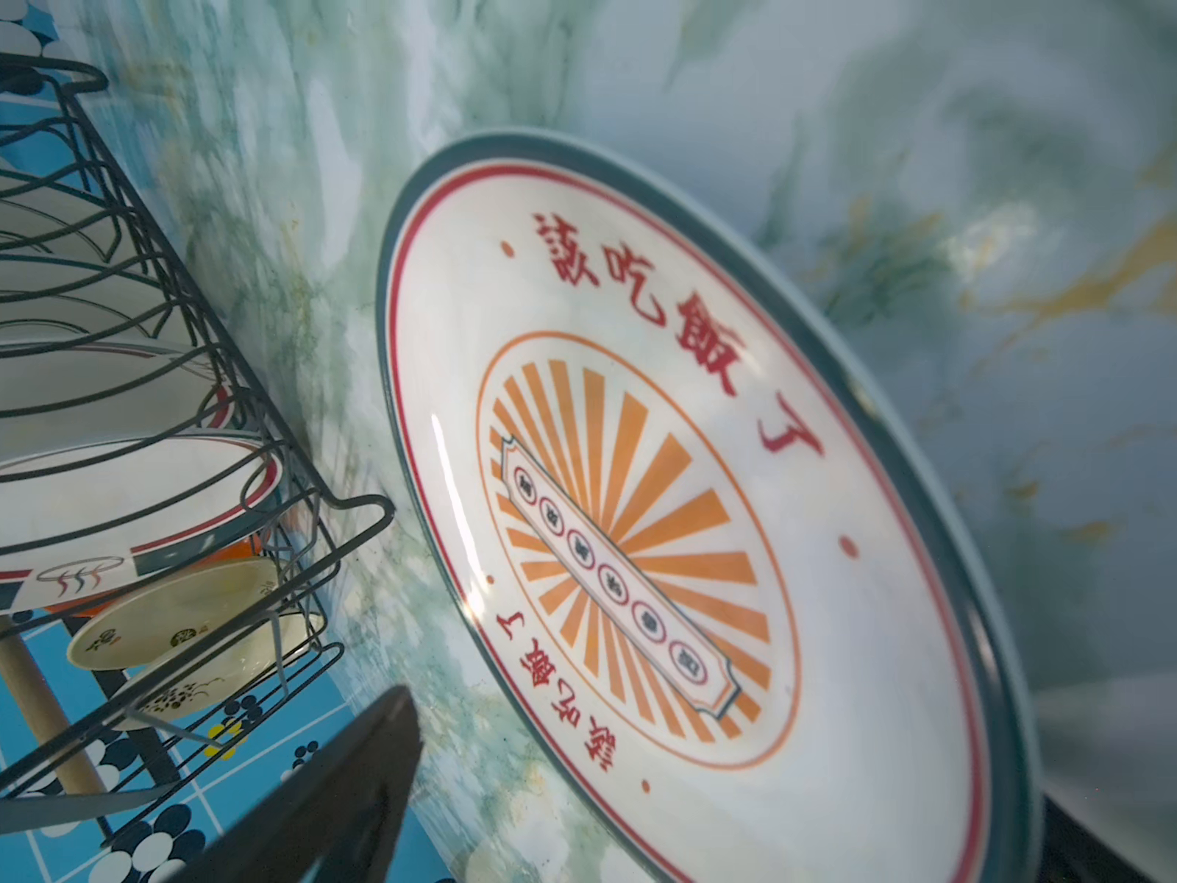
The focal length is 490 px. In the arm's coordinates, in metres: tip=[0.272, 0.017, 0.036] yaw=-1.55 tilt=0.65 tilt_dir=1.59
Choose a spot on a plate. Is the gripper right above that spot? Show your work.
Plate: at (673, 536)
Spot straight below the gripper: (714, 626)
Offset right in the image ≈ -0.012 m
Offset up in the image ≈ 0.017 m
Image right, in the arm's axes = (cos(yaw), sin(yaw)) = (cos(-1.55), sin(-1.55)) = (0.021, -1.000)
Image up, in the arm's axes = (-sin(yaw), cos(yaw)) = (1.000, 0.021)
Move = offset right × image right + offset up × image up = -0.012 × (0.021, -1.000) + 0.017 × (1.000, 0.021) = (0.017, 0.012) m
New position = tip + move = (0.272, 0.017) + (0.017, 0.012) = (0.289, 0.029) m
Distance to move = √(0.017² + 0.012²) = 0.021 m
Lined up (within 0.02 m)? 0.021 ≥ 0.02, so no
